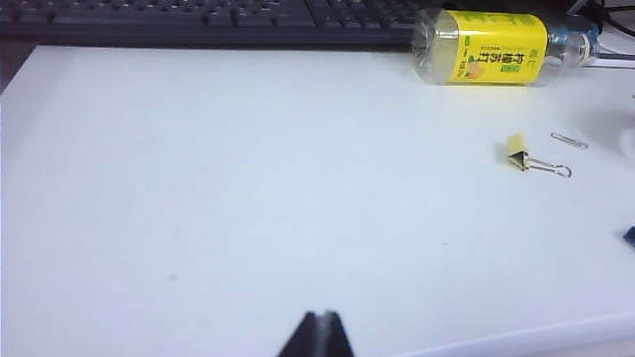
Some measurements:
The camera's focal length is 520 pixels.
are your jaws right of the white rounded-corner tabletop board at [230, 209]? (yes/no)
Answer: yes
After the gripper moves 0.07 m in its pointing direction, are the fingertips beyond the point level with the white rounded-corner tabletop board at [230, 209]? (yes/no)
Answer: no
